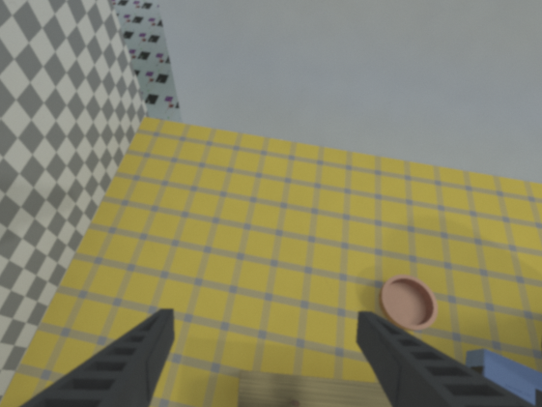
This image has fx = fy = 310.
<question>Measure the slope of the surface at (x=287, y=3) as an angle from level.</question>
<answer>90 degrees.</answer>
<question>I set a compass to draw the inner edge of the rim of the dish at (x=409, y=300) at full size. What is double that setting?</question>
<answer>45 mm.</answer>
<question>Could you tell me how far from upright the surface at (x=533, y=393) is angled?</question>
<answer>90 degrees.</answer>
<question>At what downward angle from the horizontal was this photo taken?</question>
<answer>58 degrees.</answer>
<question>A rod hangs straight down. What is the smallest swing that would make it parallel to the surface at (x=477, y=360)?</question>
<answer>0 degrees.</answer>
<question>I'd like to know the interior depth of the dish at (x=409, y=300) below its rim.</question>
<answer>11 mm.</answer>
